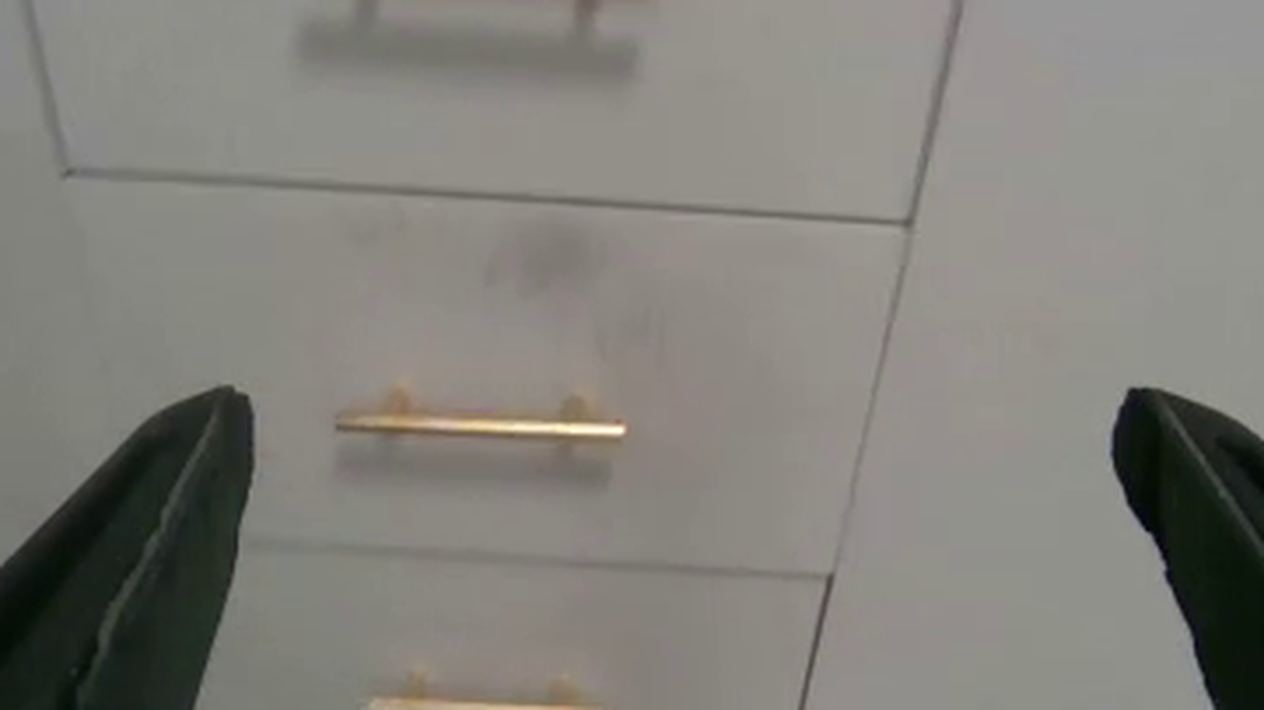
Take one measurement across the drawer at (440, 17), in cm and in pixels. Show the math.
Actual size ≈ 38.1 cm
Opposite edges: (40, 17), (947, 17)
Size in the image = 947 - 40 = 907 px
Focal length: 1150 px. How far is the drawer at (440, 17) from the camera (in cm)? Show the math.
Distance from the camera = focal length × actual size / size in the image = 1150 × 38.1 / 907 = 48.3 cm
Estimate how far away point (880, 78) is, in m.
0.487
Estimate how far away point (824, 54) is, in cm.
48.2
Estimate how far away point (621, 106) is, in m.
0.499
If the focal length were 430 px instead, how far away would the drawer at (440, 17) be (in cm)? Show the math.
Distance from the camera = focal length × actual size / size in the image = 430 × 38.1 / 907 = 18.1 cm
